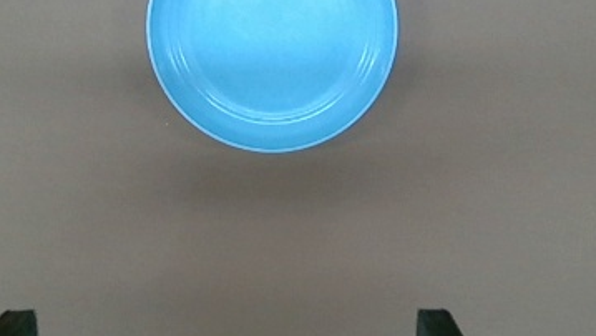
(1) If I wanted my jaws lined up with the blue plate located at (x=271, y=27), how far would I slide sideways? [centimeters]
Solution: 1.1 centimeters to the right
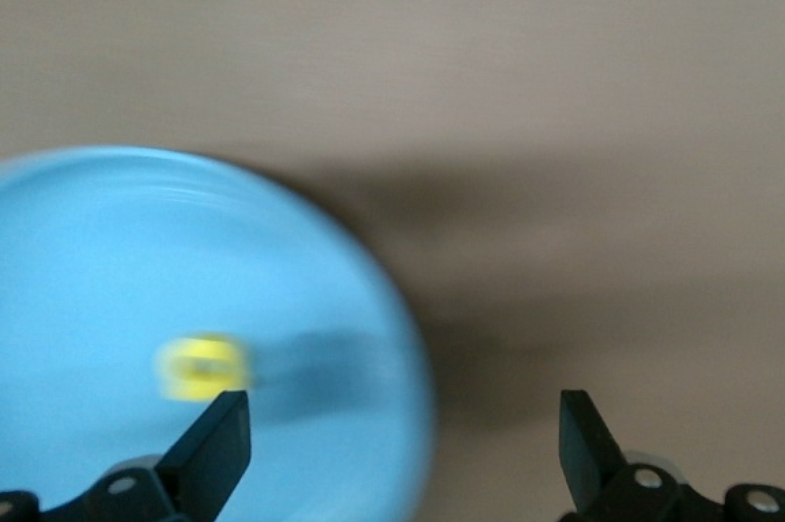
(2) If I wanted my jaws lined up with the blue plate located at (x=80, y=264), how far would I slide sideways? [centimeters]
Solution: 12.5 centimeters to the left
